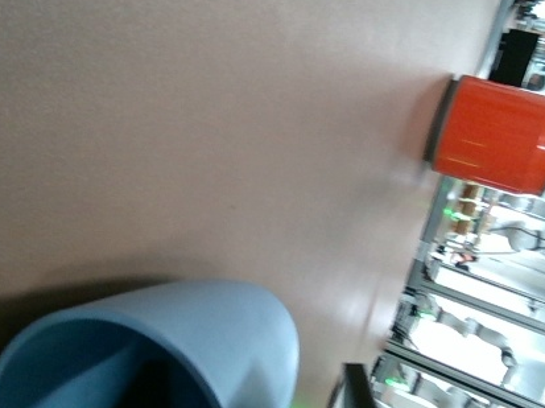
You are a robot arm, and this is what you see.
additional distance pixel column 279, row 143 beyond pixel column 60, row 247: 126 mm
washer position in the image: not visible
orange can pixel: column 502, row 134
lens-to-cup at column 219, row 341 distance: 136 mm
